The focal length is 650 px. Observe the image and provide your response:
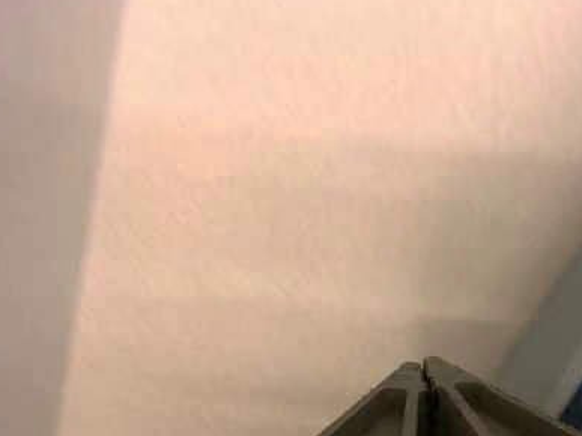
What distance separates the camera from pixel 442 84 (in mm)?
222

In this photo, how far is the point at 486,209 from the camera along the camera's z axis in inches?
8.41

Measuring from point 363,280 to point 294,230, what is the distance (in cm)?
2.9

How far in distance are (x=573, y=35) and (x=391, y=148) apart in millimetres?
72

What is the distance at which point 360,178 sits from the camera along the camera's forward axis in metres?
0.224

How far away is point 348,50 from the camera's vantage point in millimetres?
230

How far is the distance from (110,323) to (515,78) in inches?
6.43

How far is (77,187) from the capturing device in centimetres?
24.4

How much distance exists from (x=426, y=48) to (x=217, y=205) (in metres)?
0.090

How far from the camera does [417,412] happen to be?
105mm

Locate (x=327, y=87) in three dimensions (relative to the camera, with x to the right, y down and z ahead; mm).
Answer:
(13, -45, 230)

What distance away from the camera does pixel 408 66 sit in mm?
225

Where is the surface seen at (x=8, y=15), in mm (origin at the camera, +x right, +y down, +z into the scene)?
(-99, -71, 254)

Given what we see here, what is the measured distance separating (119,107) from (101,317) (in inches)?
2.94

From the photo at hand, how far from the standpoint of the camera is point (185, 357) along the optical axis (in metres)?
0.229

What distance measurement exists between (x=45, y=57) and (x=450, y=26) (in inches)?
5.64

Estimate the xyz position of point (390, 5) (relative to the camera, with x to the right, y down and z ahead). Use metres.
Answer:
(0.035, -0.073, 0.229)

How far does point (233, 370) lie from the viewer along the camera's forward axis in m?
0.225
